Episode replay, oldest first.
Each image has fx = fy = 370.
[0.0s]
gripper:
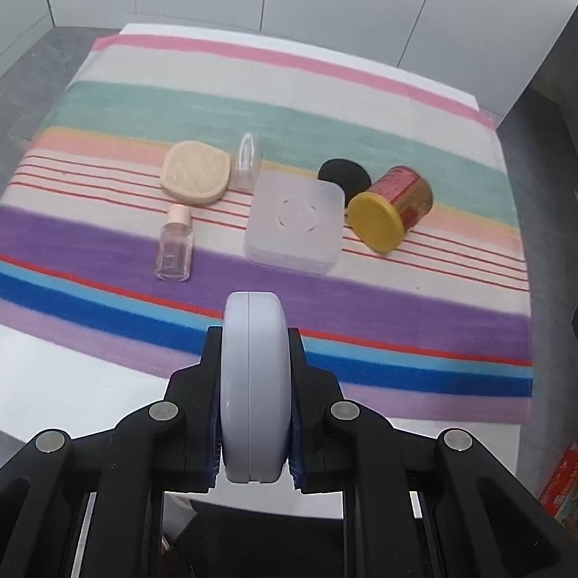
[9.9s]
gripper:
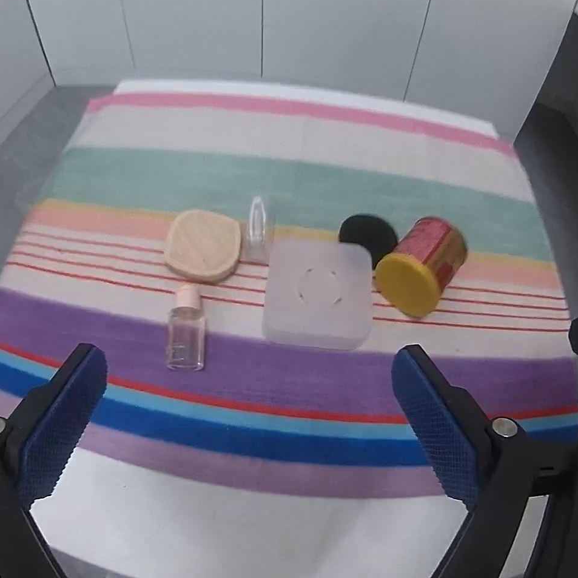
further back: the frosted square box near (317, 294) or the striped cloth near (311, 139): The striped cloth
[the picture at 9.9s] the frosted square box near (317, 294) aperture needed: 0.080 meters
